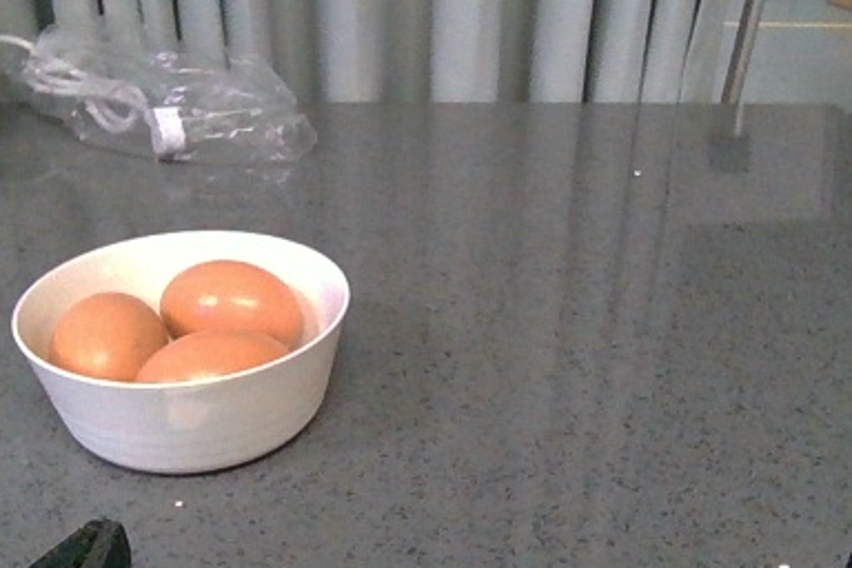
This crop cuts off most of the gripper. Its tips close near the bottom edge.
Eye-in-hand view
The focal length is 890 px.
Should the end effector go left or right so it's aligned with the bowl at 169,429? Left
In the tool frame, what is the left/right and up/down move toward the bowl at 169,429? Left 8.4 cm and down 9.6 cm
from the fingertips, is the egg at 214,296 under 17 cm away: No
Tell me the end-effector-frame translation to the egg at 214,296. Left 8.1 cm, down 8.3 cm and forward 23.2 cm
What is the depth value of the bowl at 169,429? 28.8 cm
